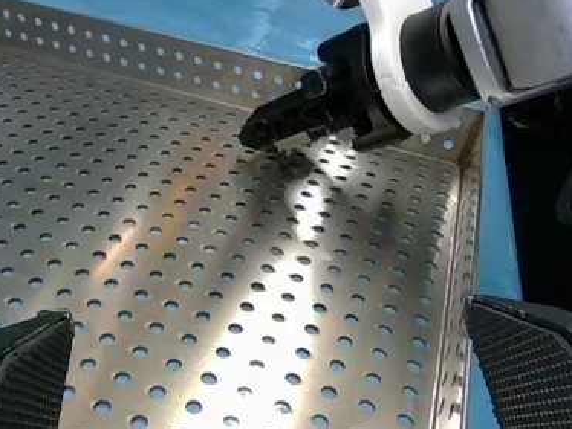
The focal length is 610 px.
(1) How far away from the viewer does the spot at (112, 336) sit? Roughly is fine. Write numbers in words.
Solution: twenty-four centimetres
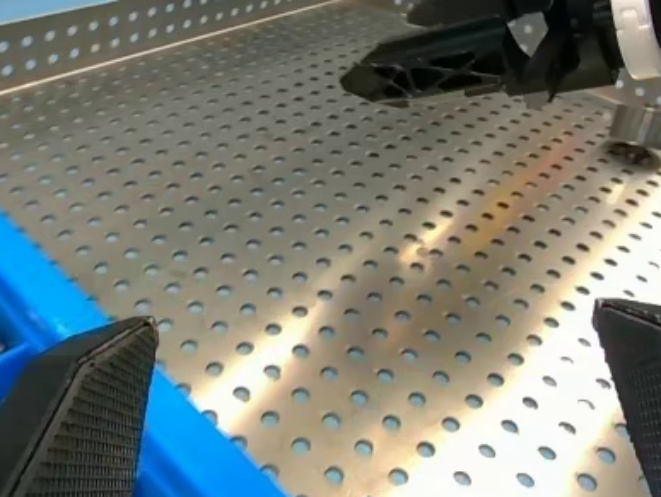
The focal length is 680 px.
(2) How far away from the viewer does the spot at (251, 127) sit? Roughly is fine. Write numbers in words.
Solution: thirty-eight centimetres
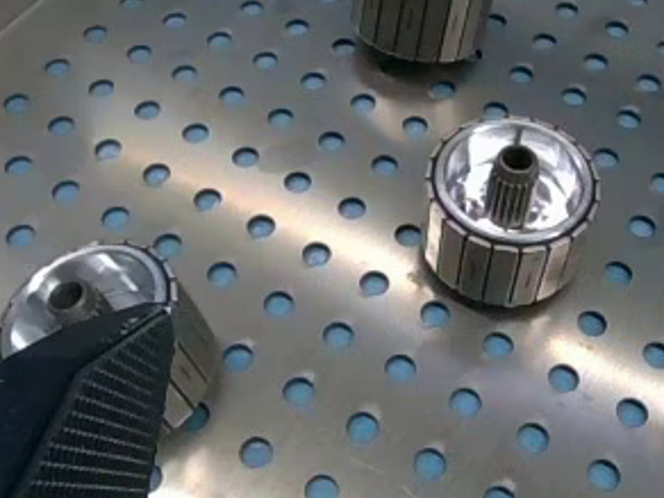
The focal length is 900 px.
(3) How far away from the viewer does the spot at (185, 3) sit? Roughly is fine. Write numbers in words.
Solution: twenty-nine centimetres
